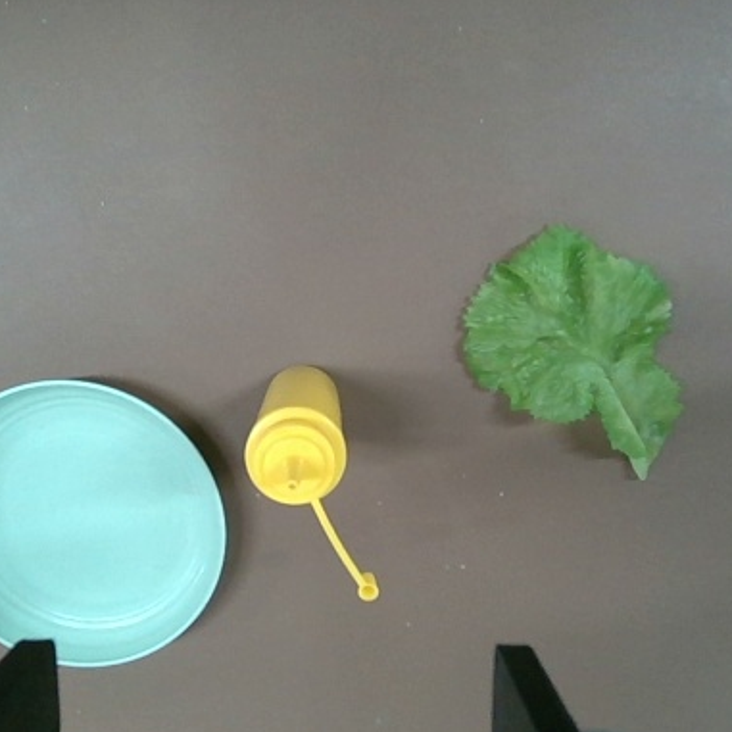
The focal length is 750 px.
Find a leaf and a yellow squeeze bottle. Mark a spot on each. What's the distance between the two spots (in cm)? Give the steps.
Leaf: at (567, 319), depth ≈ 46.0 cm
Yellow squeeze bottle: at (294, 446), depth ≈ 33.6 cm
Offset in the image plane ≈ 17.7 cm
Depth offset = 46.0 − 33.6 = 12.4 cm
Straight-line distance = √(offset in the image plane² + depth offset²) = √(17.7² + 12.4²) = 21.6 cm
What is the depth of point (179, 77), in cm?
44.5
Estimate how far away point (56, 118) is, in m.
0.45
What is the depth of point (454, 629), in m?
0.52
